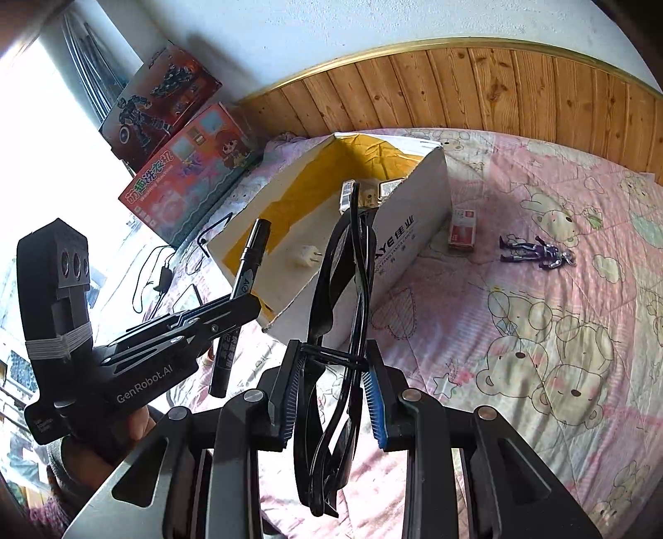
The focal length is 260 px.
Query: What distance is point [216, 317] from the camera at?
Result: 14.6 cm
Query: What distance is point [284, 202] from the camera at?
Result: 42.2 cm
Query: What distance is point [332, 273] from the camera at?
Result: 13.6 cm
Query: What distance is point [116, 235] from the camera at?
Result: 104.8 cm
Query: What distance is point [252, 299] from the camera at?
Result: 16.7 cm
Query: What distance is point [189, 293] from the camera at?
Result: 53.2 cm
